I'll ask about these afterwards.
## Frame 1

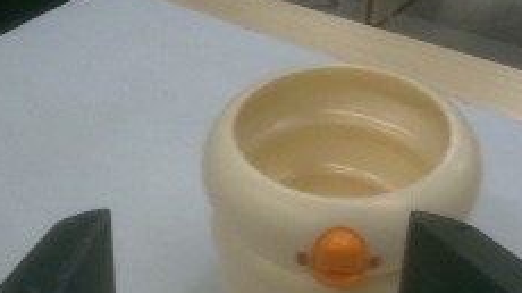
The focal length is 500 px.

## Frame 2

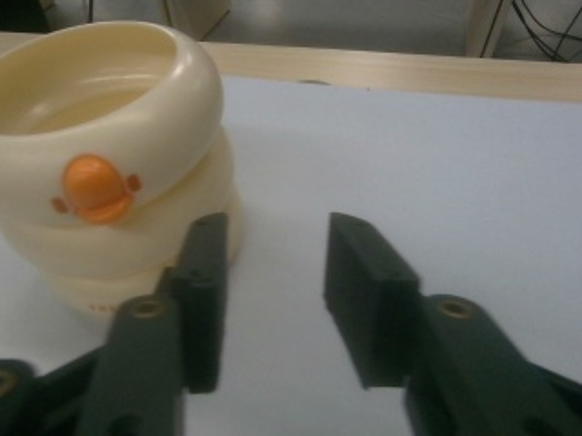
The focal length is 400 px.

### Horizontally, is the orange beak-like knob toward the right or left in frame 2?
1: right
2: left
2

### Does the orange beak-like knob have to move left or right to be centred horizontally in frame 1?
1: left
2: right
1

